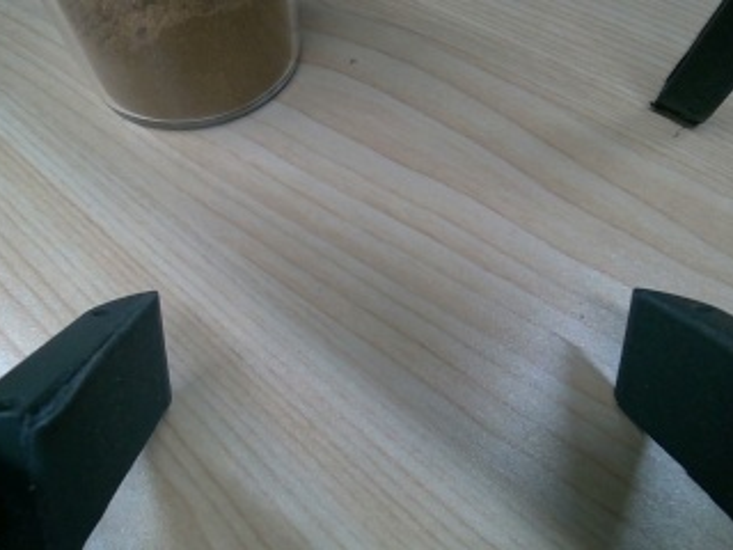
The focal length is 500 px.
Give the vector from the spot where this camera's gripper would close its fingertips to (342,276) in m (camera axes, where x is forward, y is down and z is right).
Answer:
(0.030, -0.006, -0.011)

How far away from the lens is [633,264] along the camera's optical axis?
0.147 metres

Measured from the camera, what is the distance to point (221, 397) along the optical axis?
0.124 m

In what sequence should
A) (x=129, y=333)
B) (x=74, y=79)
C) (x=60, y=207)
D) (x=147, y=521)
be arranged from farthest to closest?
(x=74, y=79)
(x=60, y=207)
(x=147, y=521)
(x=129, y=333)

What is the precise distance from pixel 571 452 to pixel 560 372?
2.0 centimetres

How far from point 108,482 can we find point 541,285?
0.380ft

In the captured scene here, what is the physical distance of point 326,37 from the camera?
0.194 m

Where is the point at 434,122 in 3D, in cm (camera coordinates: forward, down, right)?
(17.3, -5.2, 2.3)

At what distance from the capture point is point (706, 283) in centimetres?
14.4

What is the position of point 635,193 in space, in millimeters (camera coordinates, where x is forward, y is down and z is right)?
(160, -26, 84)

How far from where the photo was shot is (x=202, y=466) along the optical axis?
0.116m

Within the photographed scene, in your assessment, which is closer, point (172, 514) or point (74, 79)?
point (172, 514)

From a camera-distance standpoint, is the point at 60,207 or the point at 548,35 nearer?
the point at 60,207

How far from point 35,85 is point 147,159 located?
6.1cm

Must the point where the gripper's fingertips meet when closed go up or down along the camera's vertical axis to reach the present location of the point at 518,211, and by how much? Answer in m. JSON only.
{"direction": "up", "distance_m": 0.026}

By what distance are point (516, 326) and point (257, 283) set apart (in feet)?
0.237

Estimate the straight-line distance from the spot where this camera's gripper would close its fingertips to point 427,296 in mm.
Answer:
30

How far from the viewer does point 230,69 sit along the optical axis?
15.5 cm

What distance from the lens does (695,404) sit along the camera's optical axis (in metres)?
0.078

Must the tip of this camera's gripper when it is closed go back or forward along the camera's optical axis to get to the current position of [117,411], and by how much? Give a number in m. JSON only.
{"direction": "back", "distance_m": 0.039}

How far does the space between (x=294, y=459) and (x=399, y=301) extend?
5.0cm

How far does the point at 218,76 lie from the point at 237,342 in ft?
0.279

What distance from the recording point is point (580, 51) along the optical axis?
19.3cm

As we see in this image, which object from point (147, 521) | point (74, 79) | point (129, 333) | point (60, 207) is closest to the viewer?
point (129, 333)

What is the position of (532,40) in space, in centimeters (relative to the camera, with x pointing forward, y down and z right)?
(19.6, -9.1, 6.4)

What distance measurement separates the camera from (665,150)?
169 millimetres

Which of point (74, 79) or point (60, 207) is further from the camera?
point (74, 79)
